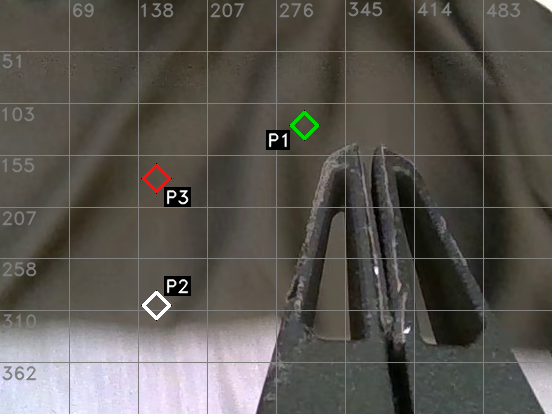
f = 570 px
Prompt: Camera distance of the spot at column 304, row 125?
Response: About 175 millimeters.

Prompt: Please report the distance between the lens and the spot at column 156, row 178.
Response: Approximately 174 millimeters.

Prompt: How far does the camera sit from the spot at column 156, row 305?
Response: 183 millimeters or so.

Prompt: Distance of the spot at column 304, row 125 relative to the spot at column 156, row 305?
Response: The distance is about 73 millimeters.

